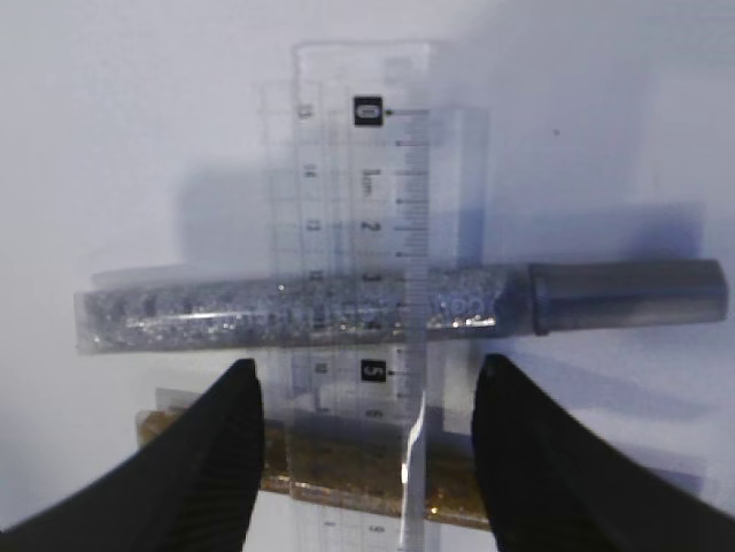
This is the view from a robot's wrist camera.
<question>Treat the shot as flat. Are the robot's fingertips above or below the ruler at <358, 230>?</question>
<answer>The robot's fingertips appear below the ruler at <358, 230> in the shot.</answer>
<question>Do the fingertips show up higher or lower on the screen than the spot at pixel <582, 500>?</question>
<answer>The fingertips are higher in the photo.</answer>
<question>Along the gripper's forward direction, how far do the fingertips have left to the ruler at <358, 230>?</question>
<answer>About 6 mm, forward only.</answer>
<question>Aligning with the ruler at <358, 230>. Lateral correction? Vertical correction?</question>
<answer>Go 1 mm to the left and 30 mm up.</answer>
